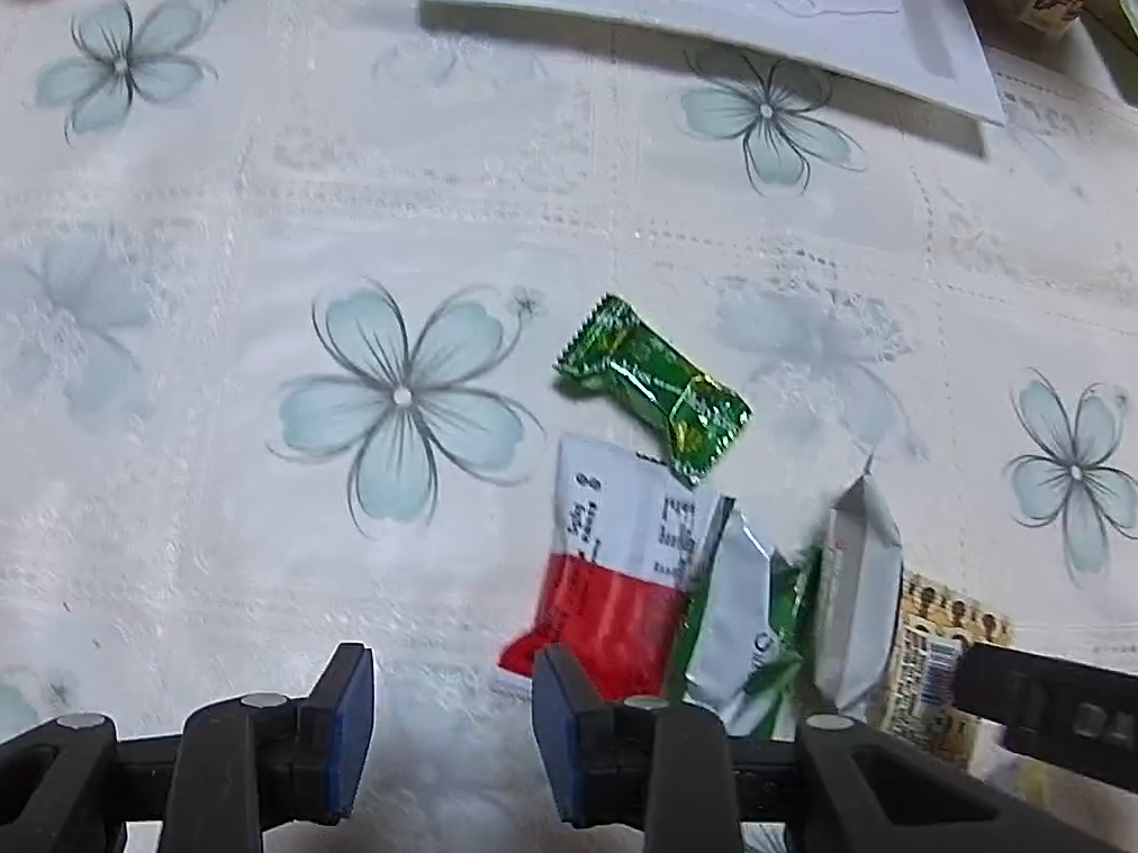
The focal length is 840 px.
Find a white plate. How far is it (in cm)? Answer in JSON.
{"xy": [782, 7], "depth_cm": 30.5}
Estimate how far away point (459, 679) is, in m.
0.23
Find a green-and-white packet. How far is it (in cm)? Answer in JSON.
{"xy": [743, 635], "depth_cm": 19.8}
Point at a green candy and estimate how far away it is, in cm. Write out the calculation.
Location: (651, 386)
Endpoints: (577, 332), (727, 450)
Apparent size = √((727 - 577)² + (450 - 332)²) = 191 px
Actual size ≈ 5.8 cm
Depth = focal length × actual size / apparent size = 840 × 5.8 / 191 = 25.5 cm
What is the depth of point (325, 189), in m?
0.27
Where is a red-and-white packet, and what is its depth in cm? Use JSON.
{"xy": [606, 579], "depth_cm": 22.8}
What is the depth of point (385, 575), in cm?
23.7
